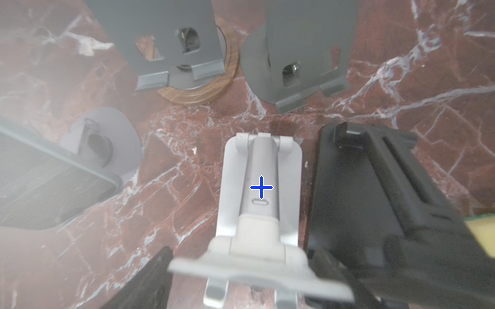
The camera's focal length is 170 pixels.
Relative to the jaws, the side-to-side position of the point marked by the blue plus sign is 0.013m right.
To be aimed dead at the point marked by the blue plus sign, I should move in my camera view up.
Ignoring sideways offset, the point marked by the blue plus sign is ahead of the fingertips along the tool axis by 0.021m.
